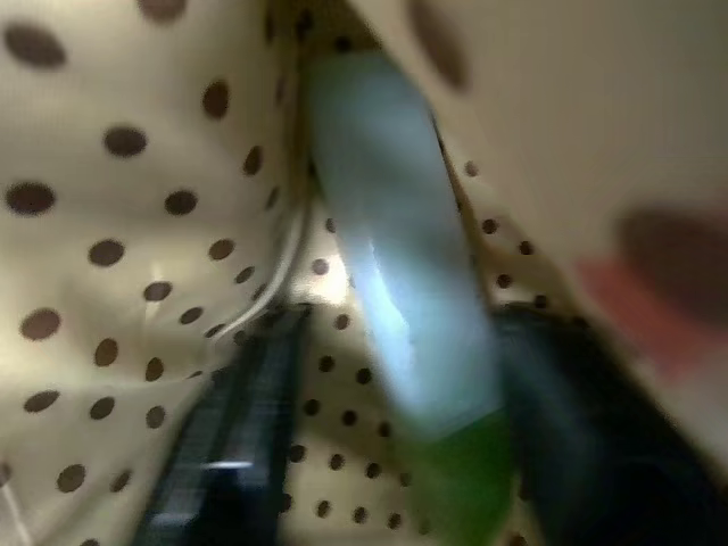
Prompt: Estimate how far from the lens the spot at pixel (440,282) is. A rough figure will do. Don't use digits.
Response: nine centimetres

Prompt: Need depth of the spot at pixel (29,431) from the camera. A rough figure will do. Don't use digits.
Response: seven centimetres

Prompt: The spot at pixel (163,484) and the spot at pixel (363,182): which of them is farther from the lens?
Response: the spot at pixel (363,182)

